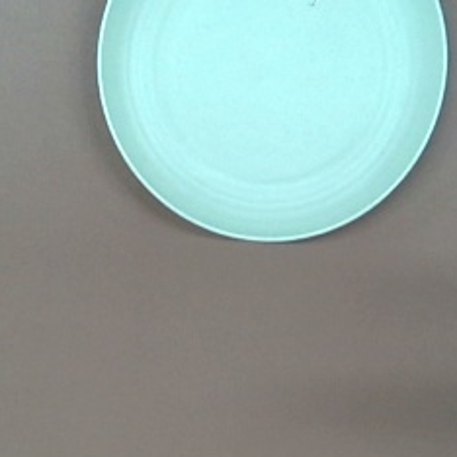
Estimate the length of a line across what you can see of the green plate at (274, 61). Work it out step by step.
Physical size: about 22.5 cm
Edge pixels: (98, 59), (446, 59)
Size in pixels = 446 - 98 = 348 px
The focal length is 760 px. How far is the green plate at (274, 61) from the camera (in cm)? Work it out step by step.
Distance = focal length * physical size / size in pixels = 760 * 22.5 / 348 = 49.1 cm
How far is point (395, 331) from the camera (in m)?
0.549
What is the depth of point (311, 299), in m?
0.545
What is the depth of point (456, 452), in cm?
56.9
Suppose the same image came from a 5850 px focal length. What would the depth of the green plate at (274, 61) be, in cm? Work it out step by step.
Distance = focal length * physical size / size in pixels = 5850 * 22.5 / 348 = 378.2 cm
